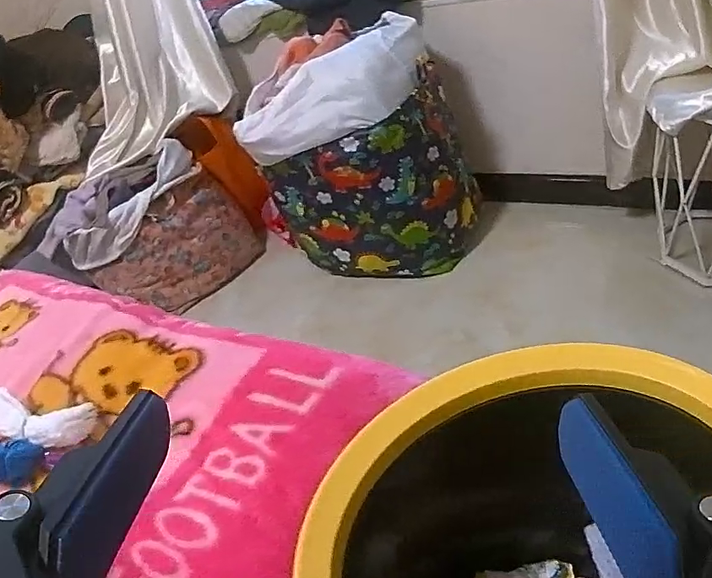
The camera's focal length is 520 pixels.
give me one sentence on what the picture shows A two-fingered gripper is over a round open container beside a pink fleecy blanket with cartoon bears, with full cloth bags and piles of clothes against the wall behind.
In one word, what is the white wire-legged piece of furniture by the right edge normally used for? Sitting
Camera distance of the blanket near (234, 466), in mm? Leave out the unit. 343
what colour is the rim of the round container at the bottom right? Yellow
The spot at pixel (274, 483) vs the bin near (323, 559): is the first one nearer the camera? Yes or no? no
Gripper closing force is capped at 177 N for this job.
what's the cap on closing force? 177 N
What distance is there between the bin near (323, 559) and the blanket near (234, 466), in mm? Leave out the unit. 125
